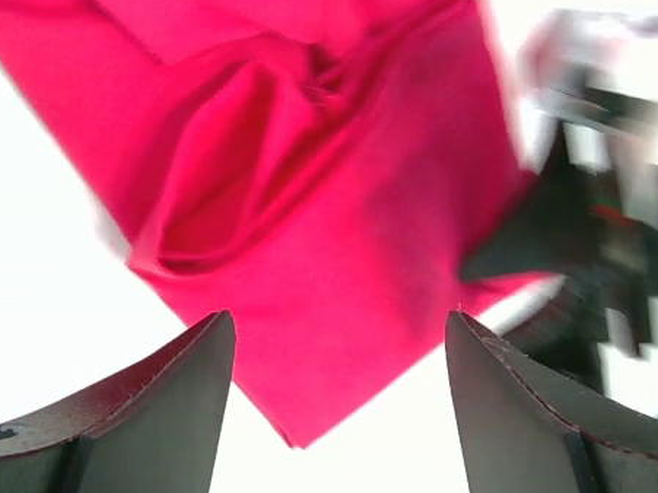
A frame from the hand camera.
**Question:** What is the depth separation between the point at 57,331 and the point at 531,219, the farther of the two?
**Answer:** 4.8 centimeters

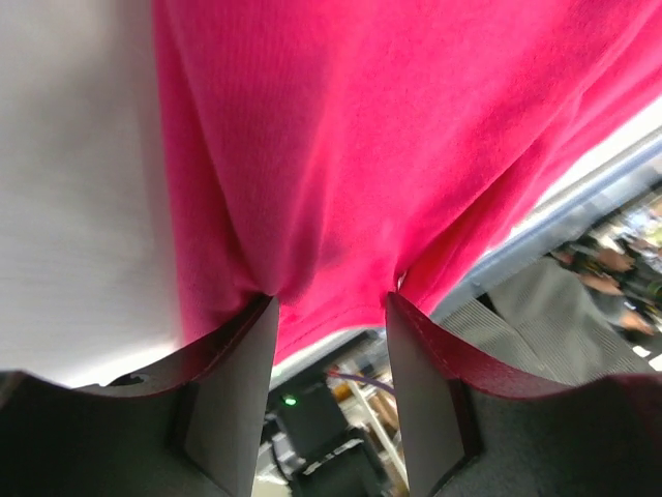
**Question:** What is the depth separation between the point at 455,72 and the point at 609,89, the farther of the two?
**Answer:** 4.8 centimeters

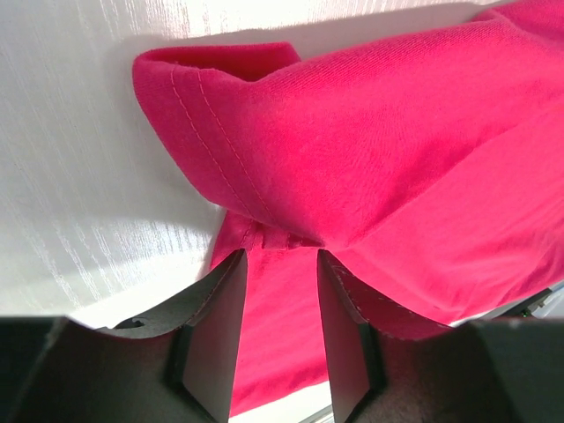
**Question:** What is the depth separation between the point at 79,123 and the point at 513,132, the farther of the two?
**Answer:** 11.2 centimeters

